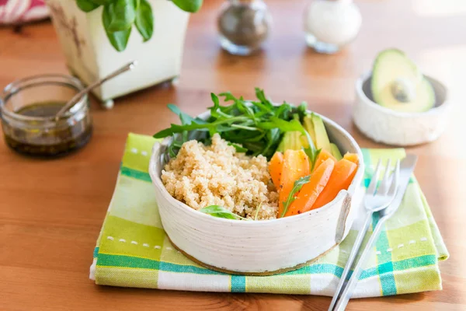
open gripper how much for the white ceramic bowl with avocado near column 400, row 103? No need to be exact. Reply in plain English. -> The white ceramic bowl with avocado near column 400, row 103: about 0.09 metres.
Edge to edge, how wide is the avocado slice near column 400, row 83? No need to be exact. Reply in plain English. -> I'd say 0.07 metres.
What would a ruler say the bowl rim near column 269, row 221 is, lengthwise? No need to be exact. Reply in plain English. -> Roughly 0.15 metres.
How long does the green plaid napkin near column 168, row 267 measure from end to end? No need to be exact. Reply in plain English. -> around 0.27 metres
Does the width of the white ceramic bowl near column 258, row 234 exceed 0.1 metres? True or false? -> true
I'm about to grab the sliced carrot near column 291, row 173. How wide is it? No need to be exact. Reply in plain English. -> Best guess: 0.02 metres.
